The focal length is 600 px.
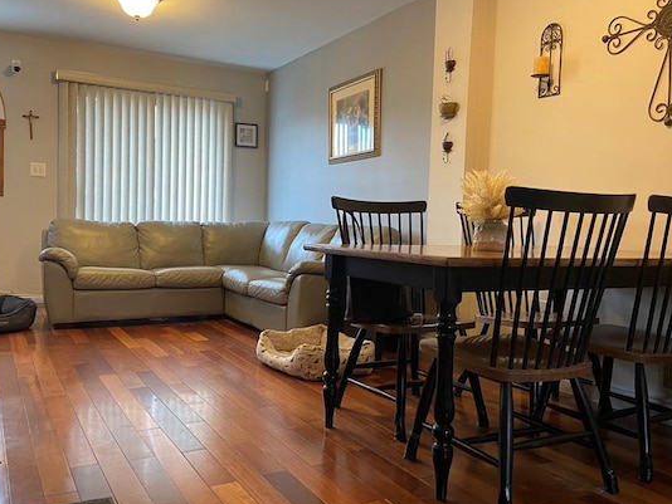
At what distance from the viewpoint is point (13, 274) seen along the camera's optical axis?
531 cm

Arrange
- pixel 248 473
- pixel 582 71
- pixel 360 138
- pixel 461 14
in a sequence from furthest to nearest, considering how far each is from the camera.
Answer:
pixel 360 138
pixel 461 14
pixel 582 71
pixel 248 473

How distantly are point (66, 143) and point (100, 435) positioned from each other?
393 cm

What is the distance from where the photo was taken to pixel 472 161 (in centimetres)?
372

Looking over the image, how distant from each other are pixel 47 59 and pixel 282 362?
3.92 m

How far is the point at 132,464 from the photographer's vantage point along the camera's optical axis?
2.03 meters

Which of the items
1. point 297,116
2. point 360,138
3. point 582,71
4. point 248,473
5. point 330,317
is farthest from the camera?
point 297,116

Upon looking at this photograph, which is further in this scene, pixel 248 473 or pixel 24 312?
pixel 24 312

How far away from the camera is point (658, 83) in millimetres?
2765

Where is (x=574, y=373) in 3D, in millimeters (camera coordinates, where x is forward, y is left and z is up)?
(1903, -739, -379)

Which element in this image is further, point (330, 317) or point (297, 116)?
point (297, 116)

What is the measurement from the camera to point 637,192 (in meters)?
2.87

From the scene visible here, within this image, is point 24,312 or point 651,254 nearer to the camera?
point 651,254

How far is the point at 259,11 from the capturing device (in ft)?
14.8

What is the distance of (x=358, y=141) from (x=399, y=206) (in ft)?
7.08

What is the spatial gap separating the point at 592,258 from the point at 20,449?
2.11m

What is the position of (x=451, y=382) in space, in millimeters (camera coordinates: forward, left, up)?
(1863, -352, -401)

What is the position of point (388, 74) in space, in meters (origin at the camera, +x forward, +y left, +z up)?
(4.56, -0.39, 1.34)

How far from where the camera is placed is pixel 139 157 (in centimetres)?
582

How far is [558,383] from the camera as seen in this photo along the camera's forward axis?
298 cm

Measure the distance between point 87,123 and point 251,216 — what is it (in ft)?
6.20

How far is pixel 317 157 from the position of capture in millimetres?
5503

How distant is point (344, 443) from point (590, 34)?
7.70 ft
